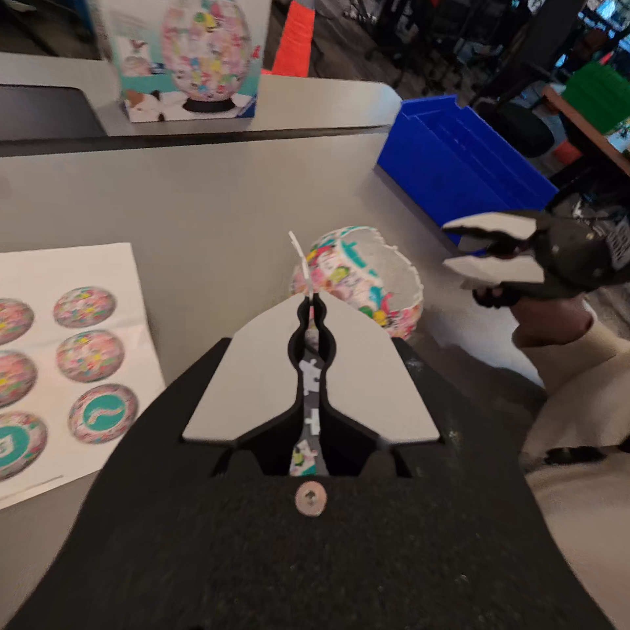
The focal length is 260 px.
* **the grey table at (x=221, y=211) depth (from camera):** 0.343 m
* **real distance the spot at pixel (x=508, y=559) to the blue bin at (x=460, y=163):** 0.498 m
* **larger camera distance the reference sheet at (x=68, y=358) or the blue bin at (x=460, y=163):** The blue bin
